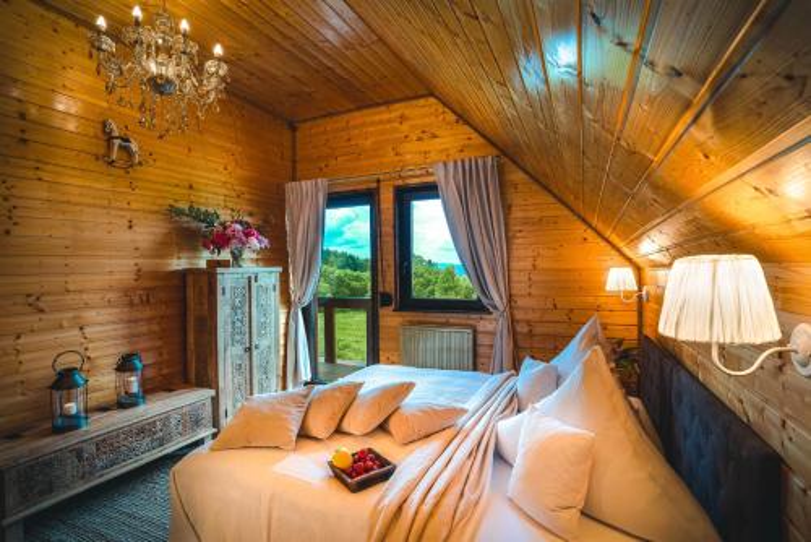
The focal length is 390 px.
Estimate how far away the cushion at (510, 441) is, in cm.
168.8
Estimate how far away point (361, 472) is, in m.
1.51
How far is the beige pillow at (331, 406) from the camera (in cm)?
199.2
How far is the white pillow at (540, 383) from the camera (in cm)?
214.5
